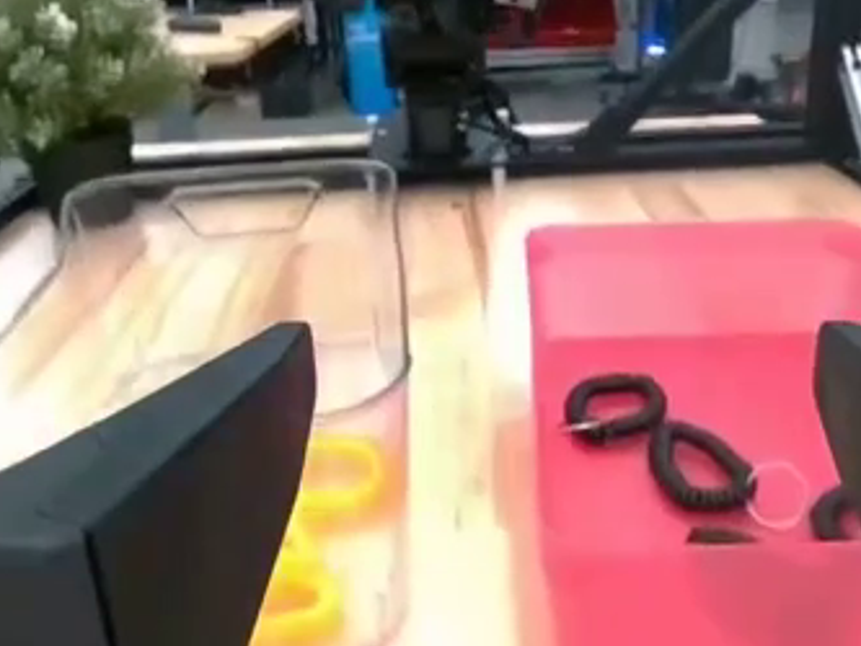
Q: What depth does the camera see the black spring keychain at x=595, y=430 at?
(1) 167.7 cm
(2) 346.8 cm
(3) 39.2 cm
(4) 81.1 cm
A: (3) 39.2 cm
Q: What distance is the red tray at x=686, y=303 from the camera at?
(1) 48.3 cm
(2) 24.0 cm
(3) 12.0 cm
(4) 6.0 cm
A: (1) 48.3 cm
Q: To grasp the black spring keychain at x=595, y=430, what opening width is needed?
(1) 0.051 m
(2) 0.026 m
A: (1) 0.051 m
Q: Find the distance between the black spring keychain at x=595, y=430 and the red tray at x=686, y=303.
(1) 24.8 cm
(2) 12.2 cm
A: (2) 12.2 cm
